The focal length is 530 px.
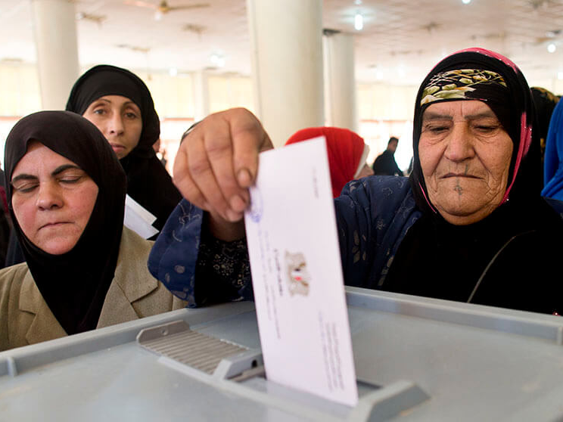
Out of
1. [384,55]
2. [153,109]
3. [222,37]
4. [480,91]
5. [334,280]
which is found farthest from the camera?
[384,55]

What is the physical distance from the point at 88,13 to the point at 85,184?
920 centimetres

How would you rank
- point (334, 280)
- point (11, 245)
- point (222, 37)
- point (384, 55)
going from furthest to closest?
1. point (384, 55)
2. point (222, 37)
3. point (11, 245)
4. point (334, 280)

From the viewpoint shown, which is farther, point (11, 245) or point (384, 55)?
point (384, 55)

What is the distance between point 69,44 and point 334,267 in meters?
8.35

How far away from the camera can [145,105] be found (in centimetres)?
242

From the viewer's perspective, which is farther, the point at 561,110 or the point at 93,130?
the point at 561,110

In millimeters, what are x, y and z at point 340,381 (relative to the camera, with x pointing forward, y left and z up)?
(486, -54, -158)

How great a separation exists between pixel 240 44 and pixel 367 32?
2985 millimetres

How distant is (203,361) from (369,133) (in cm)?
1991

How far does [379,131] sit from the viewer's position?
2019 cm

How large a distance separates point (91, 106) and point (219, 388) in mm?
1982

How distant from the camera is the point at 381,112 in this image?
20.1m

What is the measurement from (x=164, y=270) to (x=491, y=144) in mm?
813

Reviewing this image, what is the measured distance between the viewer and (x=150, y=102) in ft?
8.07

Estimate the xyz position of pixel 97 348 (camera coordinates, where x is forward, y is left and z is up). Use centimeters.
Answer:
(72, 25, -19)

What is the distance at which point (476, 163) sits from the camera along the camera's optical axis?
1.24 m

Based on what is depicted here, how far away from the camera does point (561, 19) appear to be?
11.6 meters

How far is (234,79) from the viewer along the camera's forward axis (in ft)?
55.2

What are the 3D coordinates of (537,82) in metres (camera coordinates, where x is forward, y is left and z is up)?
(21.04, -10.29, 5.15)

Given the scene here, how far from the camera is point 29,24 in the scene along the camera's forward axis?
995cm

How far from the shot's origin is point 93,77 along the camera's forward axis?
2.38 m

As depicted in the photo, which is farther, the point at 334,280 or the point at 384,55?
the point at 384,55
